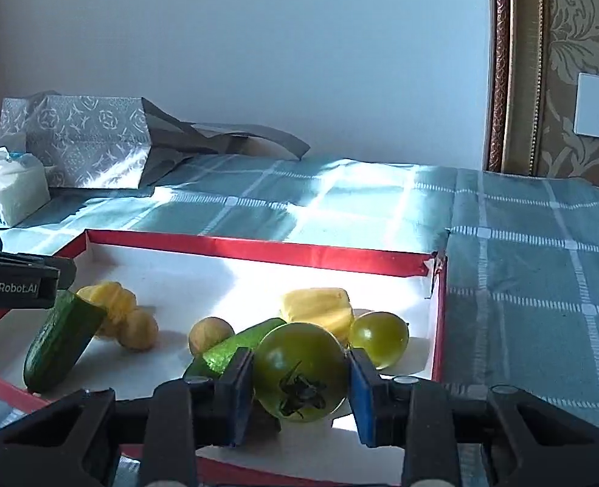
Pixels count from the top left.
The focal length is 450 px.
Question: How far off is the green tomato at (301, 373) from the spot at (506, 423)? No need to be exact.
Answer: About 6 cm, straight-line.

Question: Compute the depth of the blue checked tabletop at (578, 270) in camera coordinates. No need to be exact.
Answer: It's 34 cm away.

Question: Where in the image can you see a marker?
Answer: I'd need a view that shows the marker, and this one doesn't.

